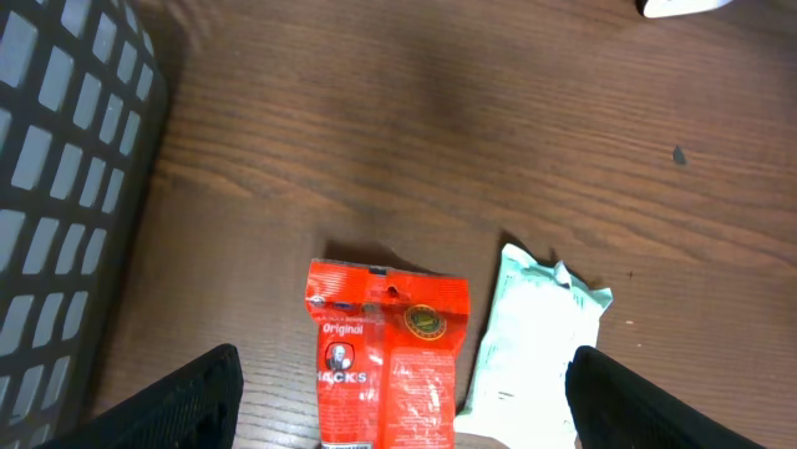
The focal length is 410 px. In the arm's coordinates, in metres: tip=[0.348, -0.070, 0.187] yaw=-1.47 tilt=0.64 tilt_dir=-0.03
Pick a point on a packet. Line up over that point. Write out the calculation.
Packet: at (389, 313)
Where the gripper would land: (373, 324)
Offset right in the image ≈ 0.010 m
Offset up in the image ≈ 0.006 m
Image right, in the arm's axes = (cos(yaw), sin(yaw)) = (cos(-1.47), sin(-1.47)) = (0.101, -0.995)
Image up, in the arm's axes = (-sin(yaw), cos(yaw)) = (0.995, 0.101)
Move = offset right · image right + offset up · image up = 0.010 · (0.101, -0.995) + 0.006 · (0.995, 0.101) = (0.007, -0.009) m
Target = tip + move = (0.348, -0.070) + (0.007, -0.009) = (0.355, -0.079) m
Distance to move = √(0.007² + (-0.009)²) = 0.011 m
Lined up already (within 0.02 m)? 0.011 < 0.02, so yes
